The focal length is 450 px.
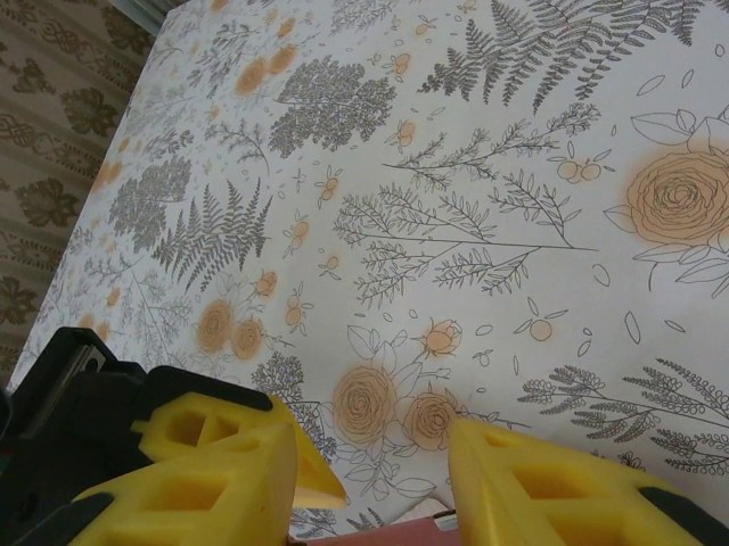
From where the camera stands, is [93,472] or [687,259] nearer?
[93,472]

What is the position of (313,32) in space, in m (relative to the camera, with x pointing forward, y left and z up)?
(0.375, 0.046, 0.204)

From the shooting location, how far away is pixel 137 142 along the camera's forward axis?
0.527 metres

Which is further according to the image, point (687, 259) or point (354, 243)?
point (354, 243)

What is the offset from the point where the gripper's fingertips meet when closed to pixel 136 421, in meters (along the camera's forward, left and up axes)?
(0.035, 0.069, -0.008)

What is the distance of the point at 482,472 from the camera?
7.0 cm

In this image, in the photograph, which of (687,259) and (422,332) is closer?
(687,259)

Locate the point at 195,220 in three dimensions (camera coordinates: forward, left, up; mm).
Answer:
(391, 152, 46)

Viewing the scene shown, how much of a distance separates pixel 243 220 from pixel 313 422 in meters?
0.174

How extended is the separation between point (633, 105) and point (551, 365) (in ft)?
0.407

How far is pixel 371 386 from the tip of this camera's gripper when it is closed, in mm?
142

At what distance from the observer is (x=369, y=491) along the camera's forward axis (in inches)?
8.47

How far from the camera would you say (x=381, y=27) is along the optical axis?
324 millimetres

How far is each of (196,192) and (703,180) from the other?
37.2cm

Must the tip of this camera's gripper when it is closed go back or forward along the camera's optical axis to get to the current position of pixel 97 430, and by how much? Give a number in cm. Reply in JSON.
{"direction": "forward", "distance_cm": 3.1}

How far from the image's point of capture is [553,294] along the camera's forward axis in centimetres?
19.5

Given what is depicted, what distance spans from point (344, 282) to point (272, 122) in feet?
0.582

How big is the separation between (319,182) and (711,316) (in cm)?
23.2

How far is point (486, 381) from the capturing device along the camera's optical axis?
200 mm

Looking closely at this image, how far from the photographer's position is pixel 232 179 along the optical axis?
37.5cm

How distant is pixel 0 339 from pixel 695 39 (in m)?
0.755

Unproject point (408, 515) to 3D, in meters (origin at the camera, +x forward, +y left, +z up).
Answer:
(0.200, -0.018, -0.111)

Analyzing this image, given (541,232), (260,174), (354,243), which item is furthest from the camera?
(260,174)

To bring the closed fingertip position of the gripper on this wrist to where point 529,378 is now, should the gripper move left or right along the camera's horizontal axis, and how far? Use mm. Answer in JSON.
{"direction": "right", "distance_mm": 68}

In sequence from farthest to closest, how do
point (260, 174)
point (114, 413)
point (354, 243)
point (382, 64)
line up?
point (260, 174)
point (382, 64)
point (354, 243)
point (114, 413)

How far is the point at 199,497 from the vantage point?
0.073m

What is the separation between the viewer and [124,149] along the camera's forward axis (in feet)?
1.779
